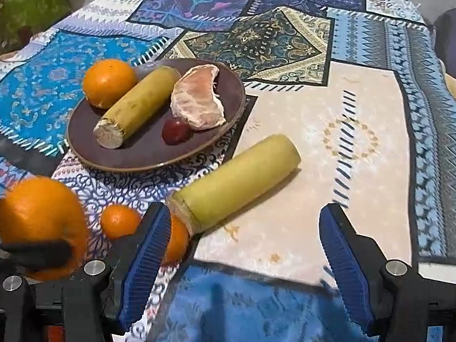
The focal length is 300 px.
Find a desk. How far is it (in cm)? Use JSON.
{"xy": [348, 126], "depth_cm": 27.8}
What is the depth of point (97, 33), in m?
0.47
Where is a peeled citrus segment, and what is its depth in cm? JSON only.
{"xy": [198, 98], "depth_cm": 28.5}
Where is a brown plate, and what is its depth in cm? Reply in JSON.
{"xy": [136, 160], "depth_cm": 25.2}
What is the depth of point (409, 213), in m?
0.21
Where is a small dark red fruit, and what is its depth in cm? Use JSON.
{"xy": [175, 130], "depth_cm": 26.1}
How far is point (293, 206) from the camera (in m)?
0.23
